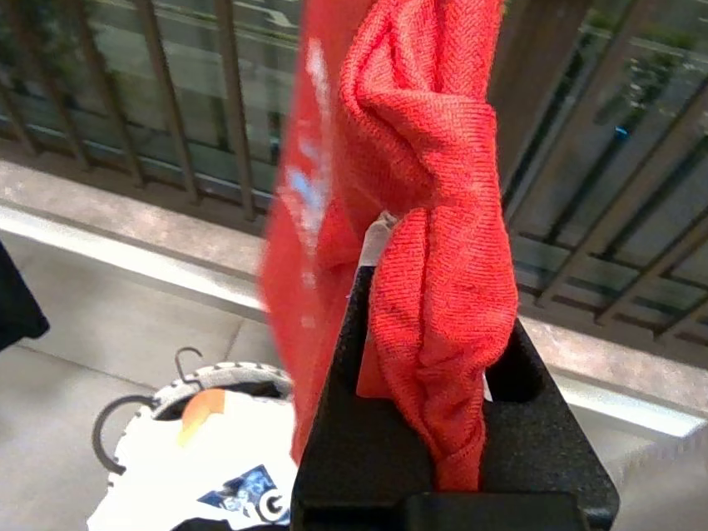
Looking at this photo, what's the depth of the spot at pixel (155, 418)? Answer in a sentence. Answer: The z-distance from the camera to the spot at pixel (155, 418) is 0.903 m.
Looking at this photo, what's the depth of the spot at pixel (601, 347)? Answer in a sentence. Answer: The z-distance from the camera to the spot at pixel (601, 347) is 1.049 m.
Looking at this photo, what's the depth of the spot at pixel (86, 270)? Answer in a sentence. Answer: The z-distance from the camera to the spot at pixel (86, 270) is 1.316 m.
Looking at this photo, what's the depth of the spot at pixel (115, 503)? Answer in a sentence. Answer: The z-distance from the camera to the spot at pixel (115, 503) is 0.821 m.
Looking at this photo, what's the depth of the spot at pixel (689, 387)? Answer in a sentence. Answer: The z-distance from the camera to the spot at pixel (689, 387) is 1.038 m.
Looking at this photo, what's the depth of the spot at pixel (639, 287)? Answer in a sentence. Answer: The z-distance from the camera to the spot at pixel (639, 287) is 0.968 m.
